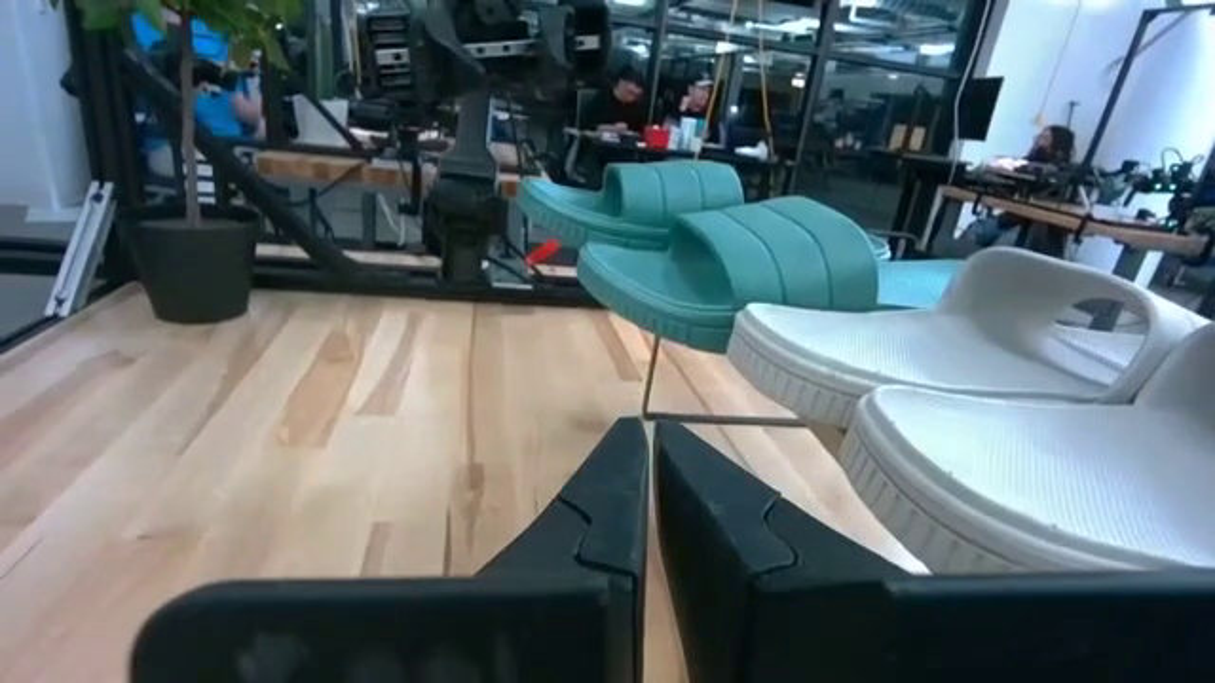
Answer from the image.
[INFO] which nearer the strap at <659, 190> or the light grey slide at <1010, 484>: the light grey slide
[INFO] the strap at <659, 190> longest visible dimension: 8.7 cm
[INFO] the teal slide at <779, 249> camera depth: 30.1 cm
